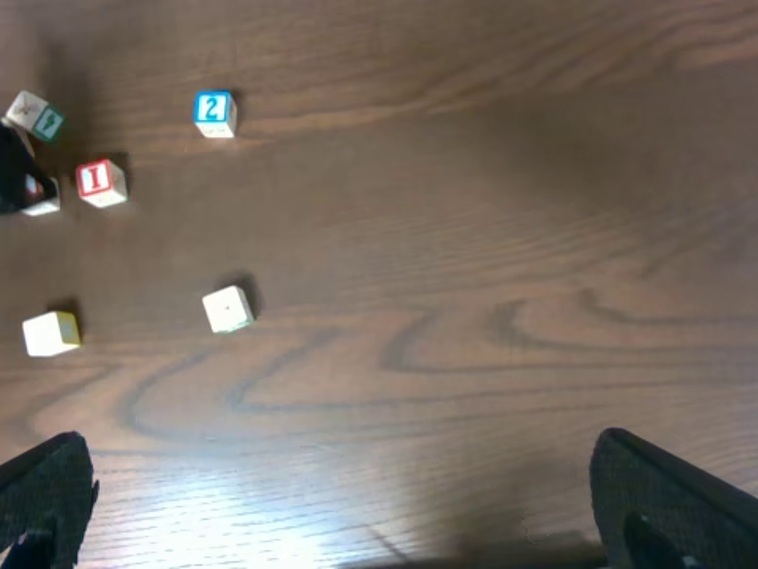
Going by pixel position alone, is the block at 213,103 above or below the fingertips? Above
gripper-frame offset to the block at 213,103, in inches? 4.2 left, 1.1 up and 15.8 forward
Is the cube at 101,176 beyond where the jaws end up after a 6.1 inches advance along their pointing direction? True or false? True
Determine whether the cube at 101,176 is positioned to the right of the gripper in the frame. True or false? False
